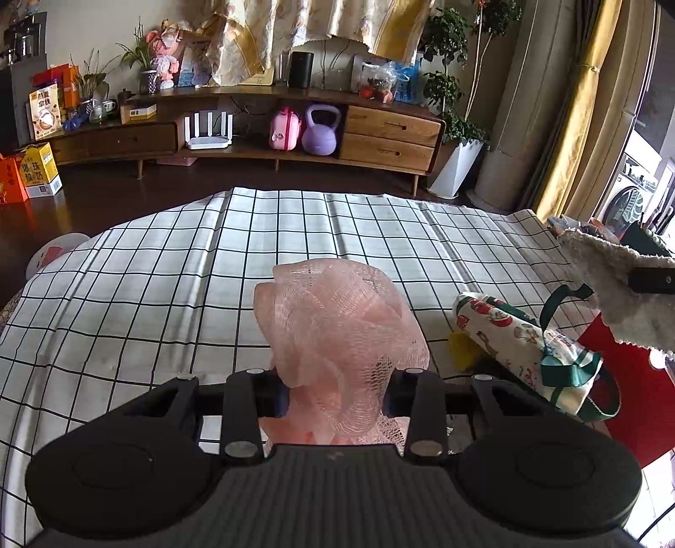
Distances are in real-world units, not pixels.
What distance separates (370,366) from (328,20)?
5.370 ft

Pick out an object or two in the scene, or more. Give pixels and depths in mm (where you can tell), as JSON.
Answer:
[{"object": "checked cloth", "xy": [168, 273], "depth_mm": 319}, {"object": "pink mesh bath pouf", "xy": [338, 333]}]

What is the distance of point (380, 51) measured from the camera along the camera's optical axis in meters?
1.291

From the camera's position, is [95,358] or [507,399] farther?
[95,358]

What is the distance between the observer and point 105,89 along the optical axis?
1.229 metres

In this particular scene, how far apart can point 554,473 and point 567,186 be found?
71.65 inches

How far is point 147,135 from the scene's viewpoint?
1.235 m

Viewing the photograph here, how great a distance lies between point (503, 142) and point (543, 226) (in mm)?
1235

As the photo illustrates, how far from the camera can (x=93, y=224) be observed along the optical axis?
1099 millimetres

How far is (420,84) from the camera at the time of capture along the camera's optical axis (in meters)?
1.474

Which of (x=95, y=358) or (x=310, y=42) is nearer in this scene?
(x=95, y=358)

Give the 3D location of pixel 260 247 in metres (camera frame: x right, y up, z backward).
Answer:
(-0.091, 0.040, -0.377)

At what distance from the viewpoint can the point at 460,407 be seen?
0.287 ft

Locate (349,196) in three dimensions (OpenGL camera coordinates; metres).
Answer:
(0.024, 0.138, -0.512)

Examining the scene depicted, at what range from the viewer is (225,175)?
1499 mm

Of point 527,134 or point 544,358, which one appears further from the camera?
point 527,134

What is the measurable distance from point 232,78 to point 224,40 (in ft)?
0.734

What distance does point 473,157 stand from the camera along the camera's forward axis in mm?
1567
